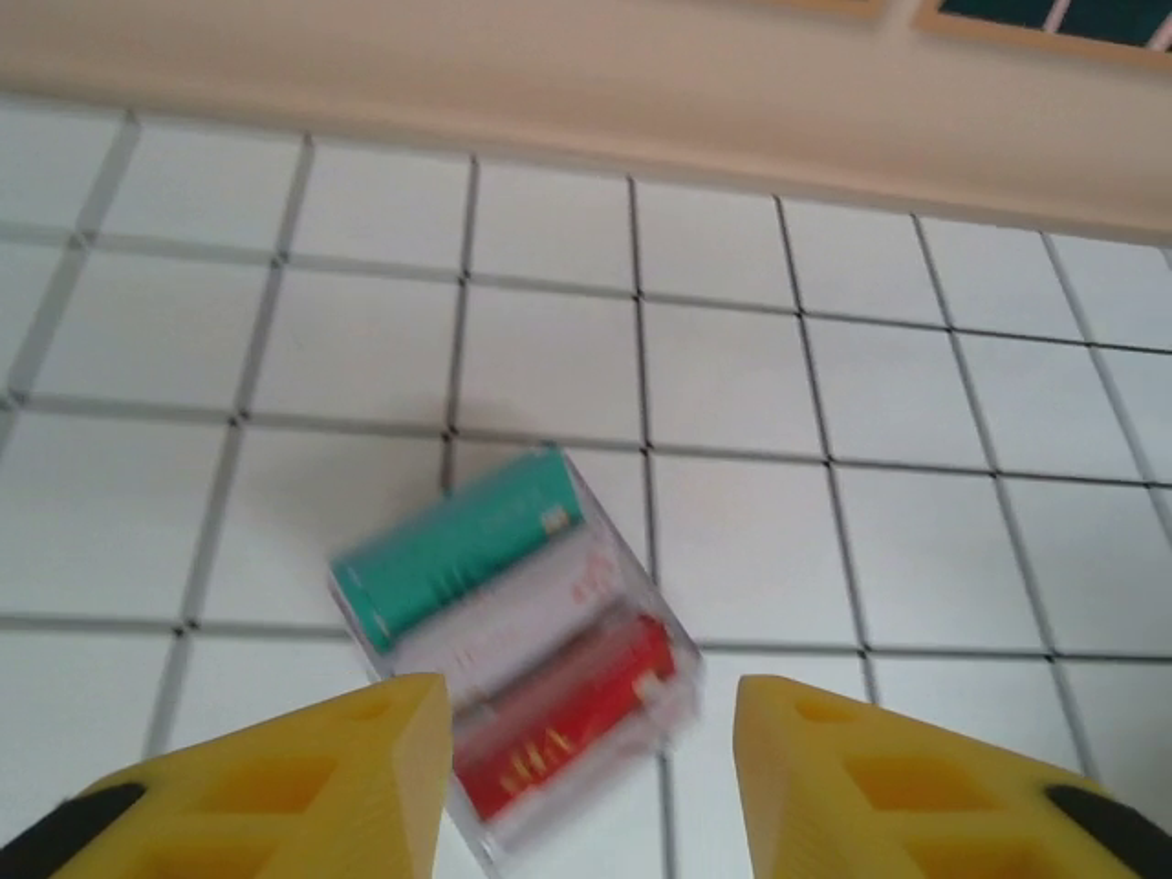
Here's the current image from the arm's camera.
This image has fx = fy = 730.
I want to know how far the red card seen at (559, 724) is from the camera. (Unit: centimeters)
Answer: 25.6 cm
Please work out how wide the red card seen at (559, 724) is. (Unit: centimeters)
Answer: 3.3 cm
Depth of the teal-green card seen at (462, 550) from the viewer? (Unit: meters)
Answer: 0.265 m
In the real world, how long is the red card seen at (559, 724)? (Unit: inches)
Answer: 3.5 in
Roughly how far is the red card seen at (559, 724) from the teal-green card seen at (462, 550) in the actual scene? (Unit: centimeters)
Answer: 7.1 cm
